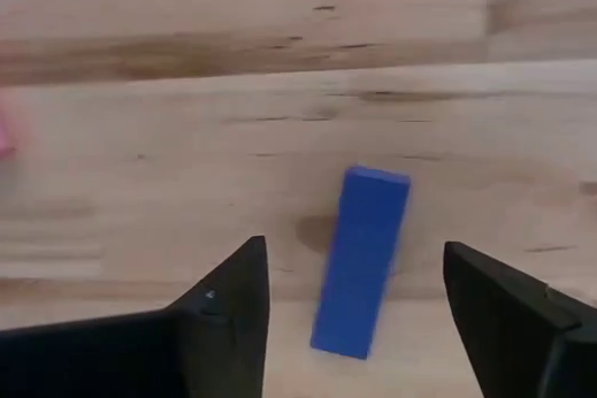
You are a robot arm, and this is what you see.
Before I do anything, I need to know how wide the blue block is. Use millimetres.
25
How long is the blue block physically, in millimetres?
77
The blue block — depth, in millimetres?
142
